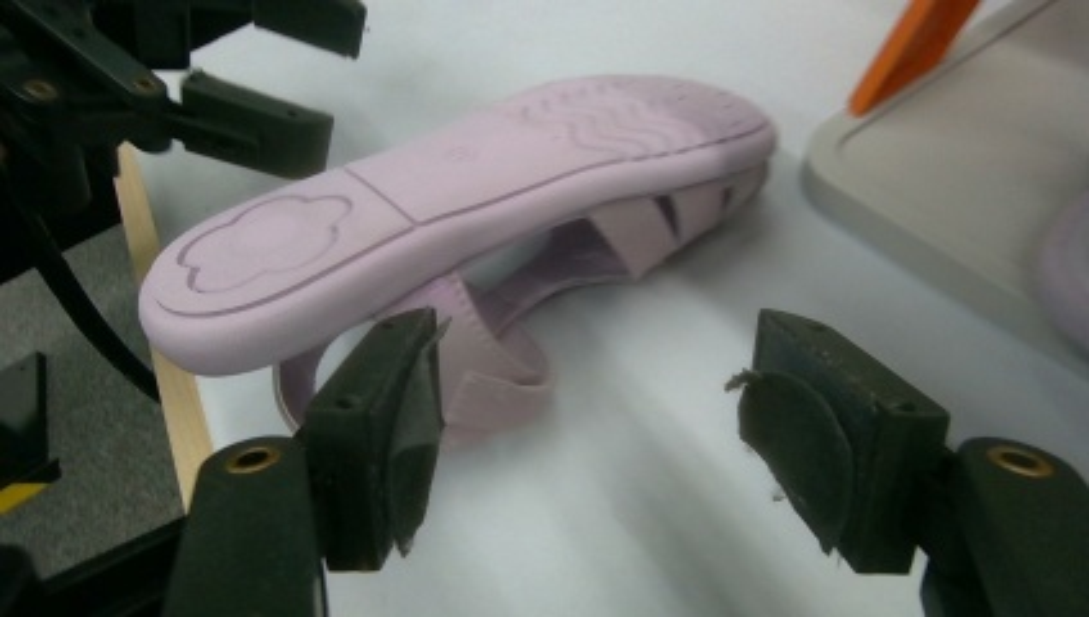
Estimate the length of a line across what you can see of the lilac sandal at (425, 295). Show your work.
Physical size ≈ 14.8 cm
Opposite edges: (227, 374), (766, 160)
Size in pixels = √((766 - 227)² + (374 - 160)²) = 580 px
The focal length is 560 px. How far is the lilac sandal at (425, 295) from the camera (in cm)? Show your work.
Distance = focal length × physical size / size in pixels = 560 × 14.8 / 580 = 14.3 cm
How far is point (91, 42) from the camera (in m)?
0.148
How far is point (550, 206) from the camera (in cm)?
13.2
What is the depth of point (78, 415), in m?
1.070
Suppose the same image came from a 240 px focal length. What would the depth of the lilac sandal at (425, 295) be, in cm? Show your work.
Distance = focal length × physical size / size in pixels = 240 × 14.8 / 580 = 6.1 cm
